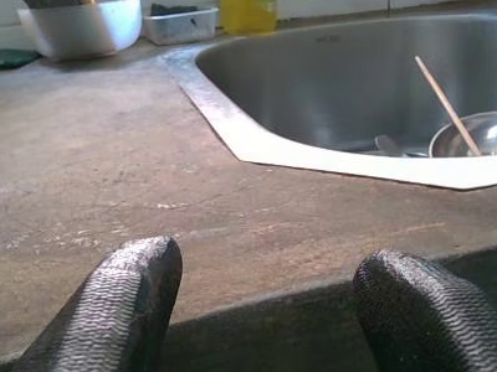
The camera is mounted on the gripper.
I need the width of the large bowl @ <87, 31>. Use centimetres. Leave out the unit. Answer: 5.3
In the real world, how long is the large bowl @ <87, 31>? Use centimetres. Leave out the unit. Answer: 11.7
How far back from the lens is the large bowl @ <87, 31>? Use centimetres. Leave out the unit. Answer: 52.7
